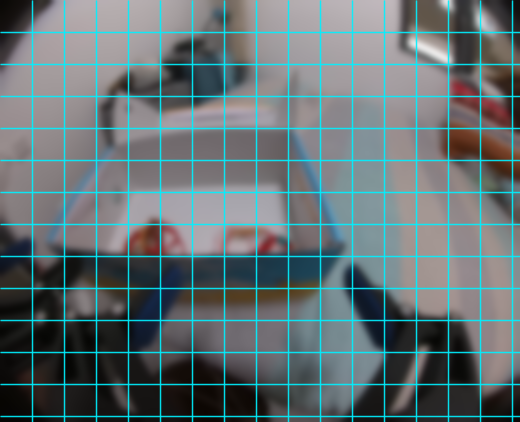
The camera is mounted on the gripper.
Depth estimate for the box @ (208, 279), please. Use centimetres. About 17.6 centimetres.
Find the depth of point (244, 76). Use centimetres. Somewhere near 119.1 centimetres.
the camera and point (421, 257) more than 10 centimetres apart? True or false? true
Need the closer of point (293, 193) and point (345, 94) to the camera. It looks like point (293, 193) is nearer.
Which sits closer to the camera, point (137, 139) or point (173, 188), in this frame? That would be point (137, 139).
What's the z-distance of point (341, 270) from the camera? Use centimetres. About 26.0 centimetres from the camera.
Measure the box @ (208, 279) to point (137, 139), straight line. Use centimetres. Close to 28.5 centimetres.
